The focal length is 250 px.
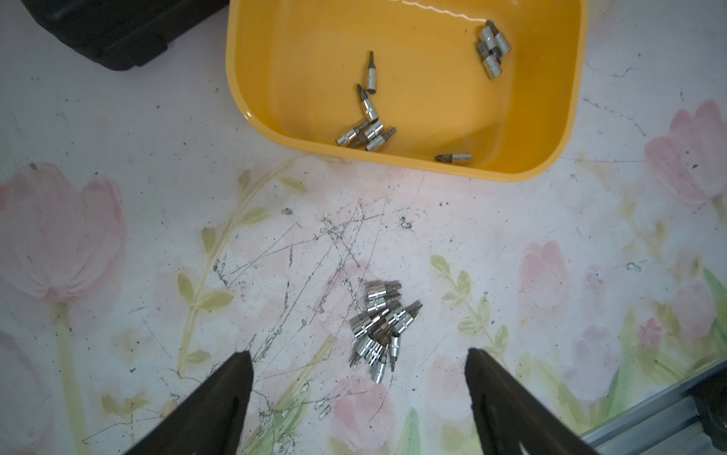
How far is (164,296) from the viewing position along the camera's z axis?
8.77 inches

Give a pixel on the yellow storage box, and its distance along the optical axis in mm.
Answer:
(558, 130), 189 mm

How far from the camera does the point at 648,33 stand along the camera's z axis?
0.861 ft

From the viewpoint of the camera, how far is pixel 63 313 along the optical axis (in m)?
0.215

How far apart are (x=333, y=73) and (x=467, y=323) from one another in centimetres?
25.5

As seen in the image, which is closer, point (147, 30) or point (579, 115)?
point (147, 30)

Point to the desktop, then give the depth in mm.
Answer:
[512,236], 255 mm

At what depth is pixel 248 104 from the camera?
0.542 feet

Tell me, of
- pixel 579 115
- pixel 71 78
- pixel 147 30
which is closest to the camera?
pixel 147 30

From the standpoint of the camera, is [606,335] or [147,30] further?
[606,335]

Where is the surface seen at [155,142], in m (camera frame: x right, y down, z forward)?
(-0.174, -0.064, 0.218)

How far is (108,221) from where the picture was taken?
216 mm

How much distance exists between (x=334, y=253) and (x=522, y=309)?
0.198 m

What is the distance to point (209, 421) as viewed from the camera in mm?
71

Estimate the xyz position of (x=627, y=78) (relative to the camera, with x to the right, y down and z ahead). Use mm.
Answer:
(277, -138, 262)

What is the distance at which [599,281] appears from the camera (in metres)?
0.266

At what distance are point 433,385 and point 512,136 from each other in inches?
9.22

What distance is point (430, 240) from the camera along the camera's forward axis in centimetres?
24.6

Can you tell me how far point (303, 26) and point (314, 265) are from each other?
0.197 metres
